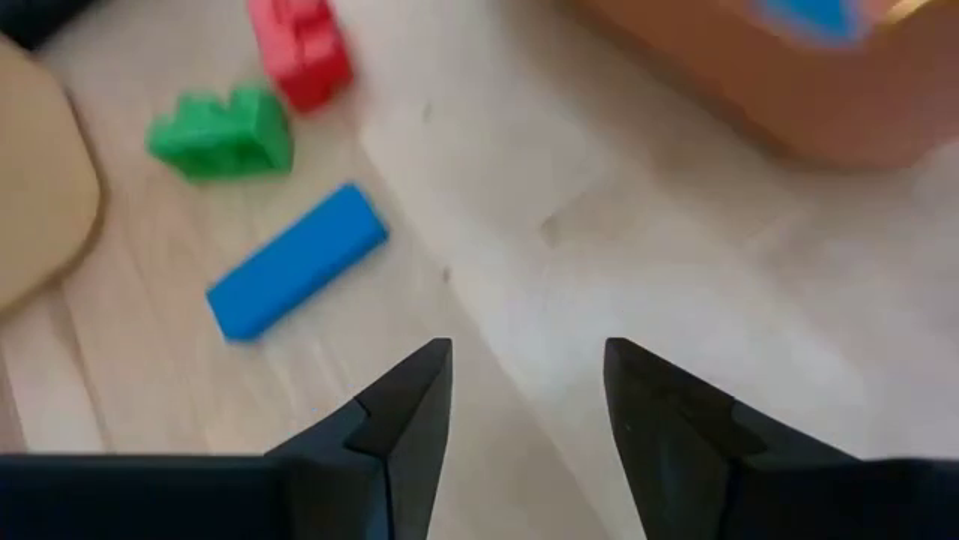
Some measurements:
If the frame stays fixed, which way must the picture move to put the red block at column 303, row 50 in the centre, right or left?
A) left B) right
B)
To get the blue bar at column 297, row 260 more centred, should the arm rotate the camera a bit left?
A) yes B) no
A)
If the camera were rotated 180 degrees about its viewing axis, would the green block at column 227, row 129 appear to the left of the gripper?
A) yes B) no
B)
